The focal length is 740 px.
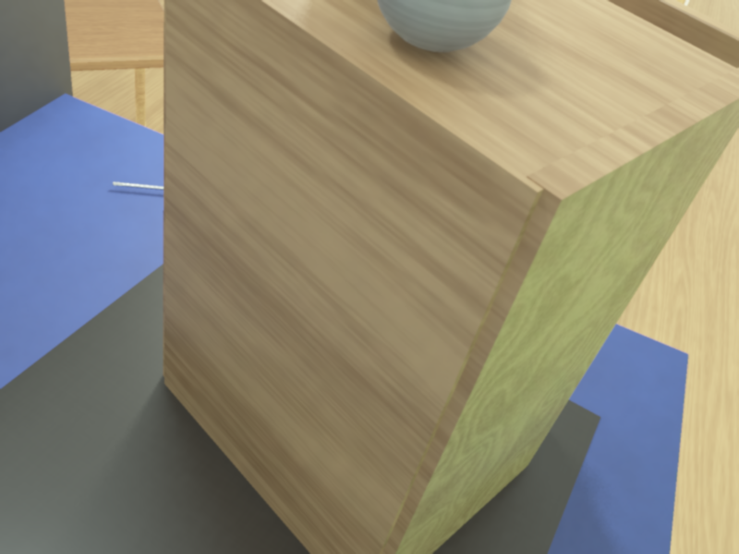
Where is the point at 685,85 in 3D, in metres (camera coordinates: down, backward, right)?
(-0.087, -0.334, 0.144)

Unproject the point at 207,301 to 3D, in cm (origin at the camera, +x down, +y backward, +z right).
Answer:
(1.5, -46.3, -10.2)

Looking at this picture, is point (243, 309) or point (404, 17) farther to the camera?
point (243, 309)

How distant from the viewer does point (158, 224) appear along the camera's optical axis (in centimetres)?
70.3

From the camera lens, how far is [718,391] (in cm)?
189.4

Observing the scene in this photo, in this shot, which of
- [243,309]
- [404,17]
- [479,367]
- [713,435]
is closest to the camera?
[404,17]

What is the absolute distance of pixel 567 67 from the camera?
32.3 centimetres

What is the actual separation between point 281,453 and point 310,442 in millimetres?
44

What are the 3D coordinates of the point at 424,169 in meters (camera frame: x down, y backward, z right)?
(-0.041, -0.282, 0.021)

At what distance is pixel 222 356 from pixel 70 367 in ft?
0.533

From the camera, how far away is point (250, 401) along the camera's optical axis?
473 mm

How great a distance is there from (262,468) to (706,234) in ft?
7.404

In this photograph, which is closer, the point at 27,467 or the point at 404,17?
the point at 404,17

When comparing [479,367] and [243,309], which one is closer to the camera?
[479,367]

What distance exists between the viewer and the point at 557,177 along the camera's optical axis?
25.6 cm

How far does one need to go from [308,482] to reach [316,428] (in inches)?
2.12

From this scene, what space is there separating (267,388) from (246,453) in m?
0.086

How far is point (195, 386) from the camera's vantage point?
0.531 meters

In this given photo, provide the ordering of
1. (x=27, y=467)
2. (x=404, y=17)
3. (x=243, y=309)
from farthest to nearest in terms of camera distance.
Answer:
(x=27, y=467)
(x=243, y=309)
(x=404, y=17)

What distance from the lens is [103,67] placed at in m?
1.623

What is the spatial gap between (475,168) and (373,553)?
10.44 inches

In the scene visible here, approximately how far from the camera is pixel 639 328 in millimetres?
2013

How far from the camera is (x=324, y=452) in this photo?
0.428m
